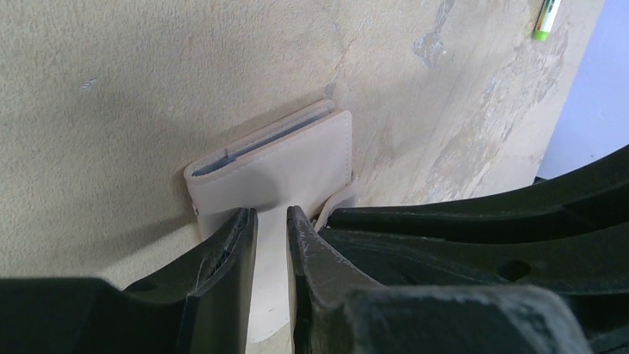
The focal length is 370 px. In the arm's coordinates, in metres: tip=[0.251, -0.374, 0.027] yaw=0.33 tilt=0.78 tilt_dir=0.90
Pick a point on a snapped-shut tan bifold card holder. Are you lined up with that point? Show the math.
Snapped-shut tan bifold card holder: pixel (282, 169)
Where the gripper would land if it went straight down: (260, 207)
Gap right in the image ≈ 0.011 m
Gap up in the image ≈ 0.014 m
Image right, in the arm's axes = (cos(yaw), sin(yaw)) = (cos(0.33), sin(0.33)) = (0.946, 0.324)
Image up, in the arm's axes = (-sin(yaw), cos(yaw)) = (-0.324, 0.946)
Move = gap right × image right + gap up × image up = 0.011 × (0.946, 0.324) + 0.014 × (-0.324, 0.946) = (0.006, 0.017) m
Target = tip + move = (0.251, -0.374) + (0.006, 0.017) = (0.257, -0.357) m
Distance to move = √(0.006² + 0.017²) = 0.018 m
Lined up (within 0.02 m)? 0.018 < 0.02, so yes
